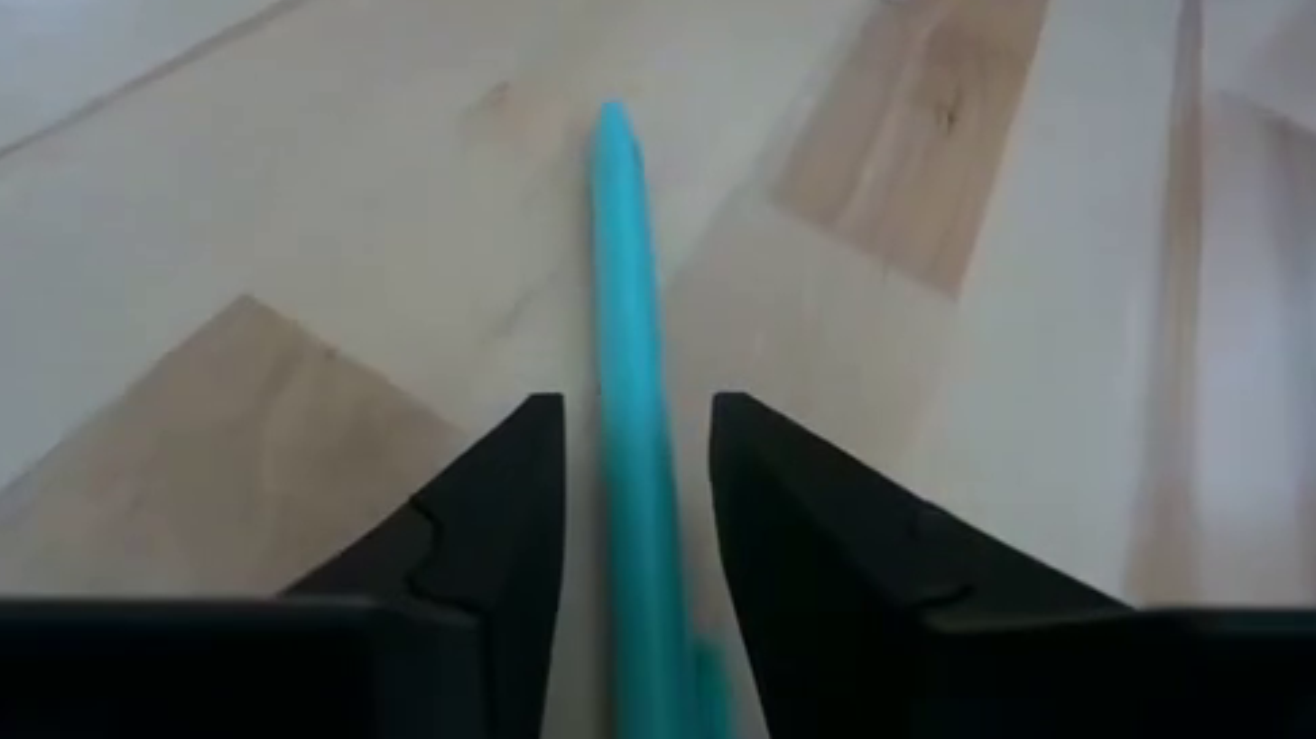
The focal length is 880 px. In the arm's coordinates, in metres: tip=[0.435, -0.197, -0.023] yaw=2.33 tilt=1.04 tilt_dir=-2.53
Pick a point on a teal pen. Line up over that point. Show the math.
Teal pen: at (640, 469)
Spot straight below the gripper: (632, 456)
Gap right in the picture ≈ 0.001 m
Gap up in the picture ≈ -0.002 m
Picture right, in the arm's axes = (cos(yaw), sin(yaw)) = (cos(2.33), sin(2.33)) = (-0.688, 0.725)
Picture up, in the arm's axes = (-sin(yaw), cos(yaw)) = (-0.725, -0.688)
Move = gap right × picture right + gap up × picture up = 0.001 × (-0.688, 0.725) + (-0.002) × (-0.725, -0.688) = (0.001, 0.002) m
Goal = tip + move = (0.435, -0.197) + (0.001, 0.002) = (0.436, -0.195) m
Length of the move = √(0.001² + 0.002²) = 0.002 m
Lined up to begin with (within 0.02 m)? 0.002 < 0.02, so yes
